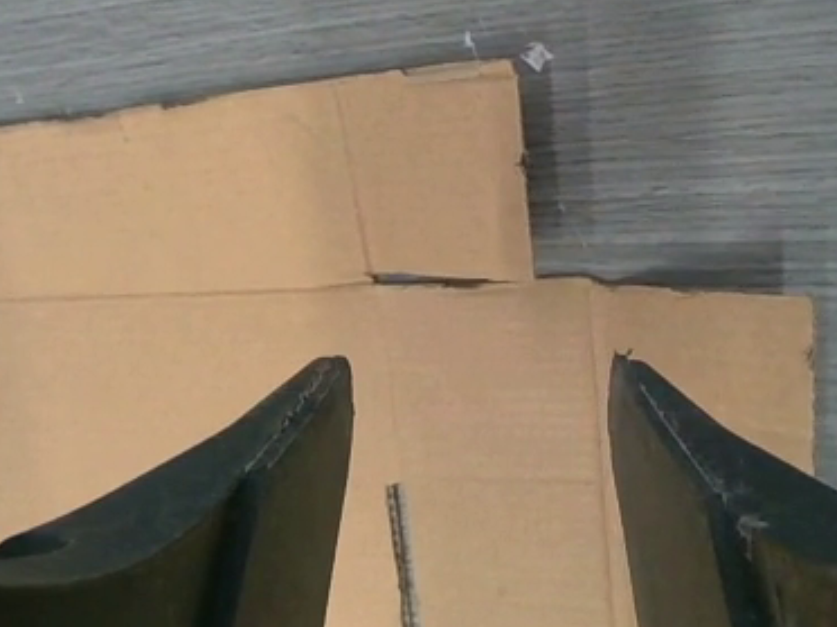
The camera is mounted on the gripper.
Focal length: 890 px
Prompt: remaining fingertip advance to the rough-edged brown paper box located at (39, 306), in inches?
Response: 4.0 in

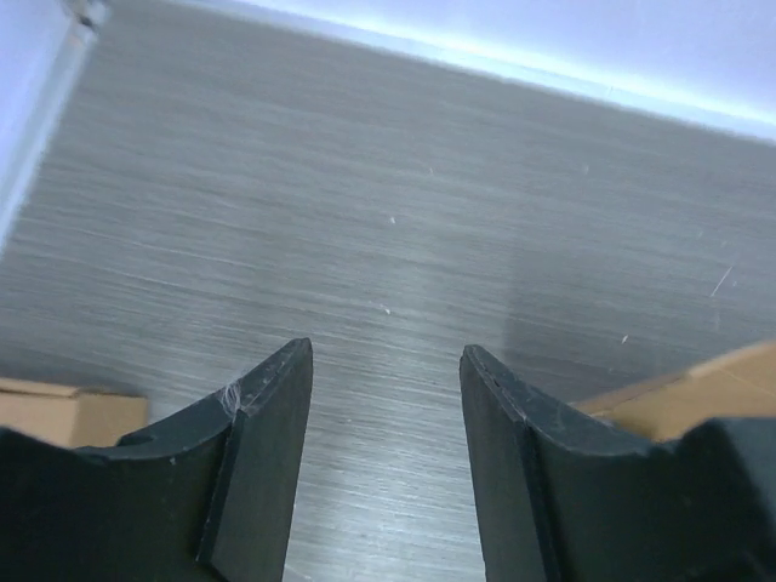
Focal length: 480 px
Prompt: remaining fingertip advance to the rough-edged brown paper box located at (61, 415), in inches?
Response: 1.0 in

